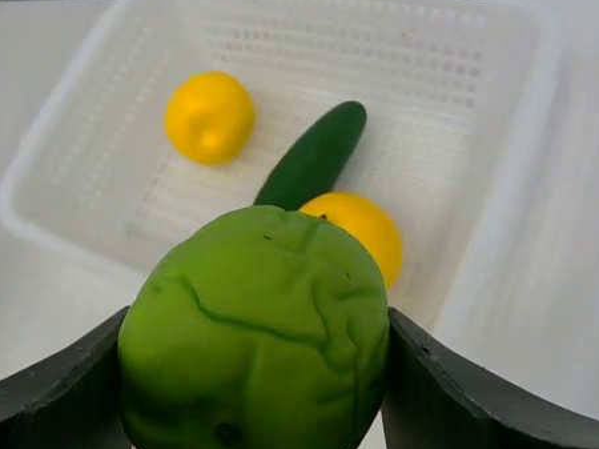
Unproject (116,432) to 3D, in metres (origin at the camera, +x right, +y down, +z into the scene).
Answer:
(-0.040, 0.045, 0.109)

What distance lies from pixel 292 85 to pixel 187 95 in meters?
0.105

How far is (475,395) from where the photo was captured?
0.283 feet

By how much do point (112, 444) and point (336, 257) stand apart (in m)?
0.062

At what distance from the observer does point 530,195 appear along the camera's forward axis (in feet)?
1.257

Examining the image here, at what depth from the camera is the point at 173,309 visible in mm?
104

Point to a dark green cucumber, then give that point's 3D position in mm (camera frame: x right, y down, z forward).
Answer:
(312, 155), at (9, -50, 379)

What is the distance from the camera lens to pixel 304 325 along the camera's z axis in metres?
0.102

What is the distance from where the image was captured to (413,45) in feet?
1.293

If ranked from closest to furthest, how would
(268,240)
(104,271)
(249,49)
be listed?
(268,240) → (104,271) → (249,49)

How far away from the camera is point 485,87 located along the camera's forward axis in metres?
0.388

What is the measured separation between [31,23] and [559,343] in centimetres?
65.8

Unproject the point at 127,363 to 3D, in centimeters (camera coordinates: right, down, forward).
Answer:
(-3.6, 2.9, 10.6)

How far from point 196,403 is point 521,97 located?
0.284 m

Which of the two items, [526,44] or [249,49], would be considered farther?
[249,49]

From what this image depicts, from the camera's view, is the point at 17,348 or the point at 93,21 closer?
the point at 17,348

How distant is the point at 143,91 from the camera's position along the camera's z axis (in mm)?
460

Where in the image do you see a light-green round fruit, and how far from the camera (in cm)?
(248, 321), 10.0 cm

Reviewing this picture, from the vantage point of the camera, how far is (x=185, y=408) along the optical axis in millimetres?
100
